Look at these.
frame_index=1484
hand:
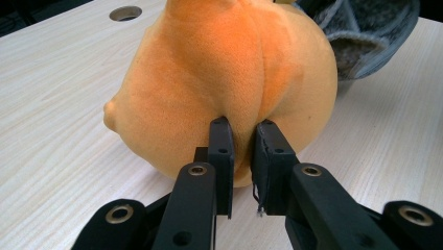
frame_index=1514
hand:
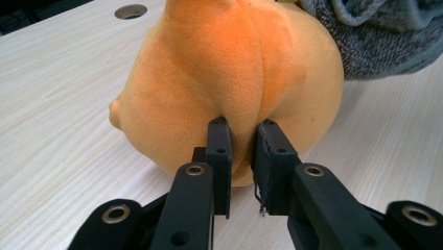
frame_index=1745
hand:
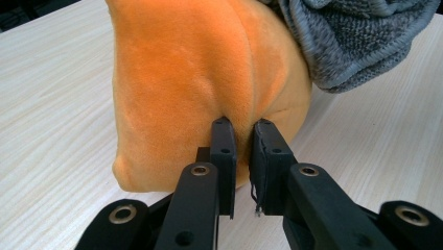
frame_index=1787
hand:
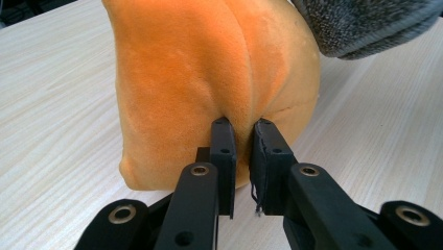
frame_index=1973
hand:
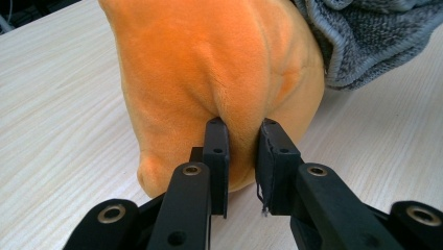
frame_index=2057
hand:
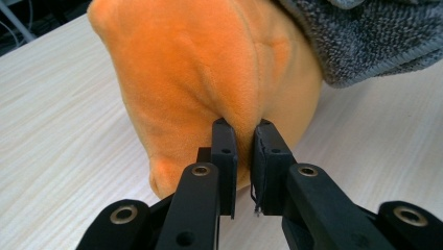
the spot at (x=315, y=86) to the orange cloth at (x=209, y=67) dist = 7 cm.
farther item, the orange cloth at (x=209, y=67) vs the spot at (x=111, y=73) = The spot at (x=111, y=73).
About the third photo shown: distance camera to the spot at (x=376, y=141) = 19 cm.
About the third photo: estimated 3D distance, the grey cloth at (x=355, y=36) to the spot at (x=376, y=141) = 11 cm.
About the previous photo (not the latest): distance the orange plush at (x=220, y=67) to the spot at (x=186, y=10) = 3 cm.
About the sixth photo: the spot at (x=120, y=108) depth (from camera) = 23 cm.
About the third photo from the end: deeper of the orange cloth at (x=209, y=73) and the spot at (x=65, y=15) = The spot at (x=65, y=15).
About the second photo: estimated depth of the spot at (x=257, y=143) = 10 cm.
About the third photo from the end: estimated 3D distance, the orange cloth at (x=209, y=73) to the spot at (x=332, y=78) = 20 cm.
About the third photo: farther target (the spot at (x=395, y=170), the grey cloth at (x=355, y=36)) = The spot at (x=395, y=170).
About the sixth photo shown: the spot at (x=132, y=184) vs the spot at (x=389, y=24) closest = The spot at (x=389, y=24).
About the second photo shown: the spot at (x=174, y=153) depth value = 11 cm.
